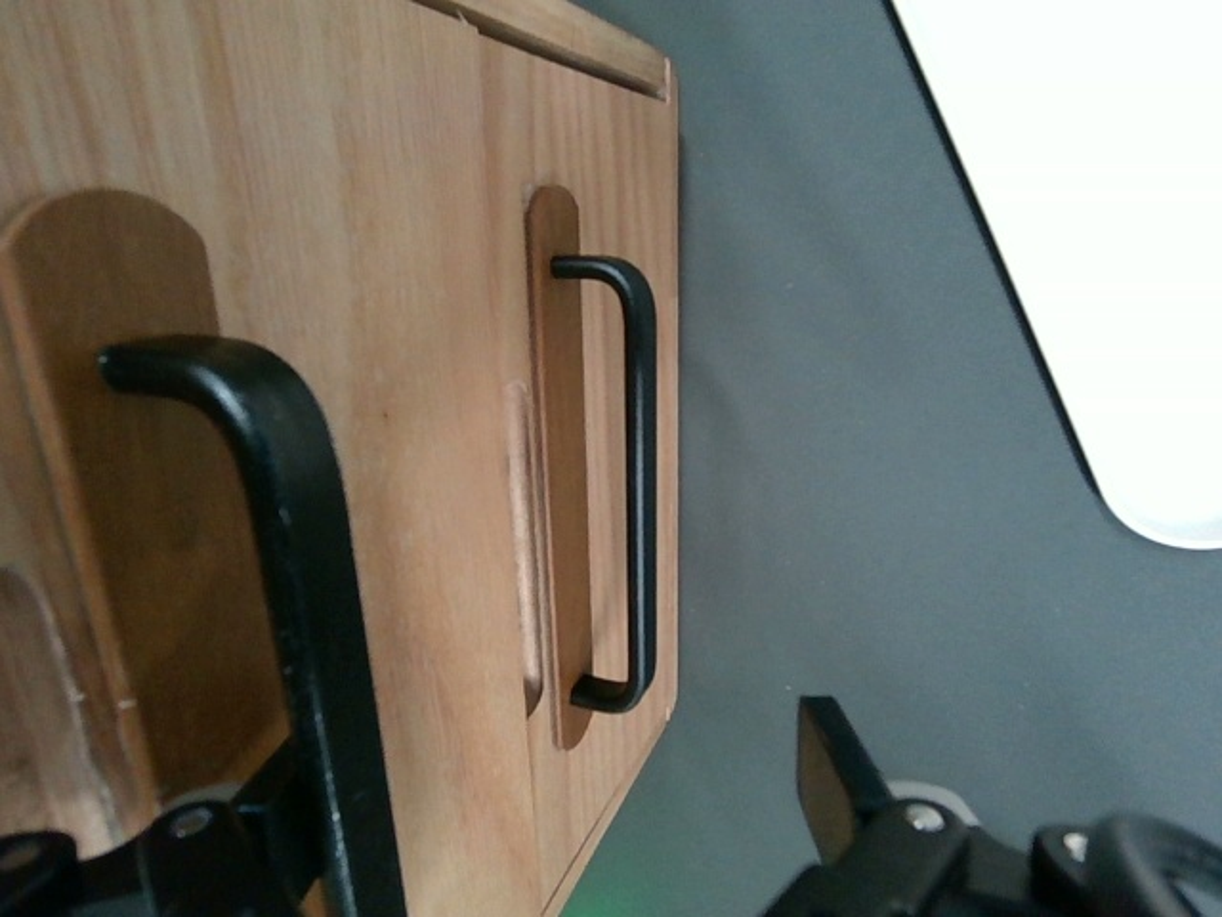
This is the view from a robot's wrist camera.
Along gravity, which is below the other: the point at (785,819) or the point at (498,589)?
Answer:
the point at (785,819)
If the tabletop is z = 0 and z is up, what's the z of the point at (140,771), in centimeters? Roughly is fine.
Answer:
29 centimeters
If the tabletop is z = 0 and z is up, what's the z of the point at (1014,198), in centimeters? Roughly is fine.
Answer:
0 centimeters
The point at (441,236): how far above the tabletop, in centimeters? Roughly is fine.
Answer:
19 centimeters
